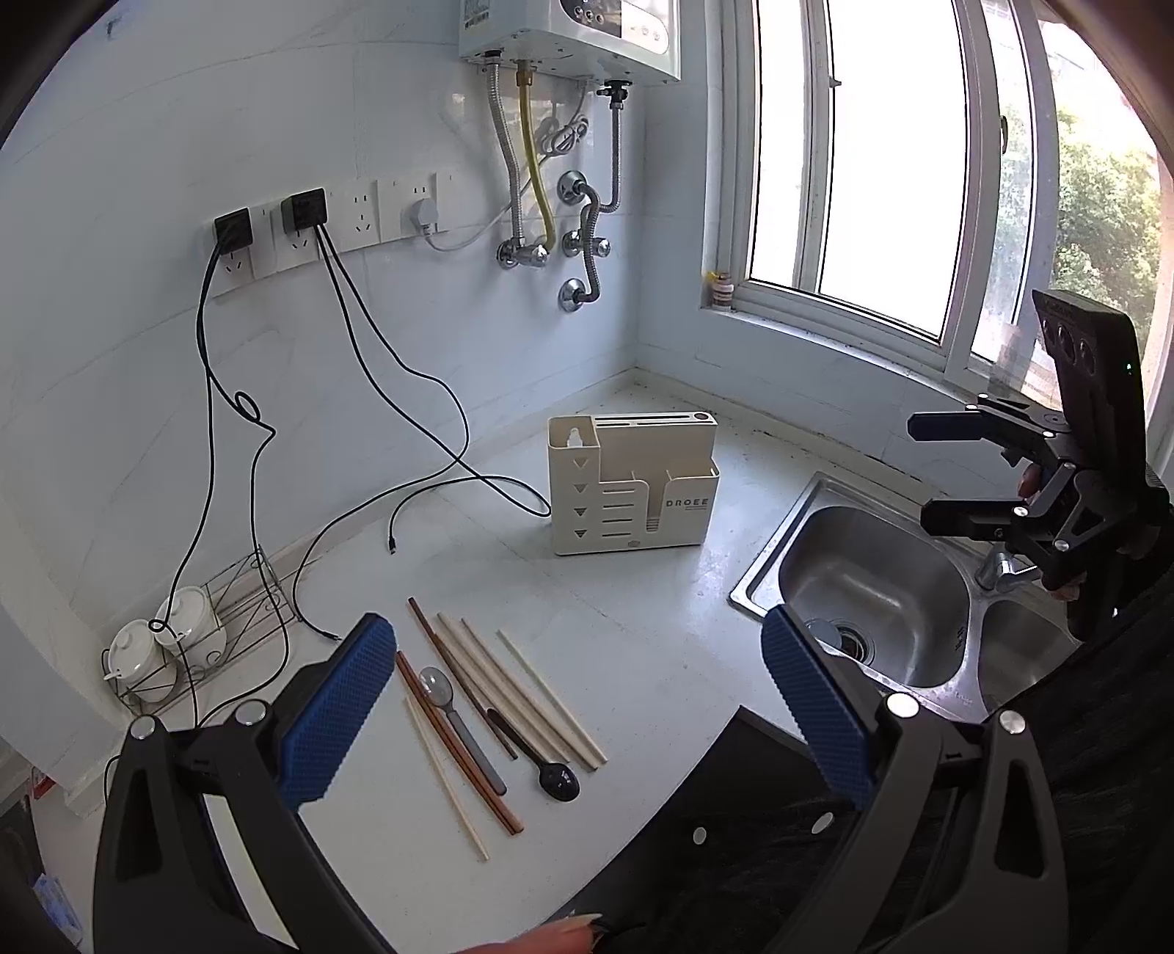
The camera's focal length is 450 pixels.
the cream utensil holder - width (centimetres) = 20.7
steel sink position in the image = <874, 588>
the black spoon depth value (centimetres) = 36.2
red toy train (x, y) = Not in the image.
